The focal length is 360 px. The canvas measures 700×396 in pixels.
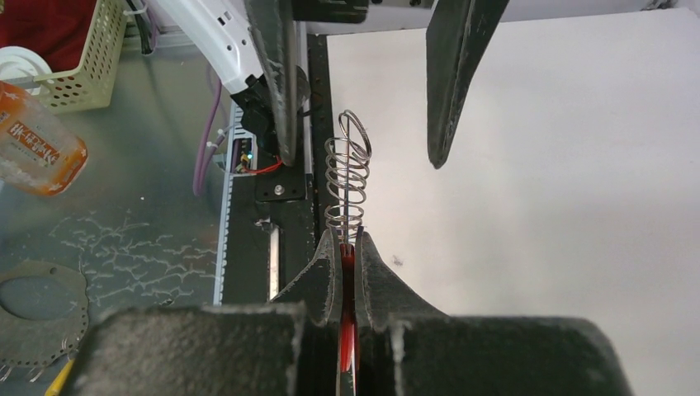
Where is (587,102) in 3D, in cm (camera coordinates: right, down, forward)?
(38.4, -15.6, 57.7)

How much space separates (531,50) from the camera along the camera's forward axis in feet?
2.091

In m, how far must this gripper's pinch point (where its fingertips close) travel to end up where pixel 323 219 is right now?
0.353

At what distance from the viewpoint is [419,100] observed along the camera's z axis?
589mm

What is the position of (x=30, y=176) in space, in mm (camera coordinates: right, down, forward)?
(-425, -29, 464)

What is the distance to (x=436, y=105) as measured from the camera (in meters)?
0.164

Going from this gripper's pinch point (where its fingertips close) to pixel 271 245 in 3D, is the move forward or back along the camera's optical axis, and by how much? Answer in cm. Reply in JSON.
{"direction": "forward", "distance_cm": 32.0}

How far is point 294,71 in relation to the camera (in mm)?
145

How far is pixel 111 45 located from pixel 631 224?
874 millimetres

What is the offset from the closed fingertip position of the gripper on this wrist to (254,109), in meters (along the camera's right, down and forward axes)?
(-0.115, -0.122, 0.274)

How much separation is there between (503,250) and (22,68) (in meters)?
0.770

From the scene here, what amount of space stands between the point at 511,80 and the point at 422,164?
238 millimetres

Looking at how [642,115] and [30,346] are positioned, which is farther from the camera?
[642,115]

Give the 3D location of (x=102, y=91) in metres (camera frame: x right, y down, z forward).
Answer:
(-0.413, -0.177, 0.582)

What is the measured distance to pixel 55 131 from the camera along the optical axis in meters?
0.478

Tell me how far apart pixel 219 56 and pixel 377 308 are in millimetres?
397

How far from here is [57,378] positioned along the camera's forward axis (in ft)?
1.299

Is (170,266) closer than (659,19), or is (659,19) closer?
(170,266)

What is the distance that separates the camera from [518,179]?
1.685 ft

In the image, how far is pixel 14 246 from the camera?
0.478 m

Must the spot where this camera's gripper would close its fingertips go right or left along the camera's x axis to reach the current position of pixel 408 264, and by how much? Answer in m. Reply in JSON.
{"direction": "right", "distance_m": 0.073}

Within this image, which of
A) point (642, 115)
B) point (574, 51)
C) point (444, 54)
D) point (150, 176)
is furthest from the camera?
point (574, 51)

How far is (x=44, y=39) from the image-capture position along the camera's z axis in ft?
1.982

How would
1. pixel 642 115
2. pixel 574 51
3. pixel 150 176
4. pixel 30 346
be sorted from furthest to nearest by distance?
1. pixel 574 51
2. pixel 642 115
3. pixel 150 176
4. pixel 30 346

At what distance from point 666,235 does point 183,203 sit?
2.162ft

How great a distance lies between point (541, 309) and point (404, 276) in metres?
0.170

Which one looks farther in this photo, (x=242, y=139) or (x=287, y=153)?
(x=242, y=139)
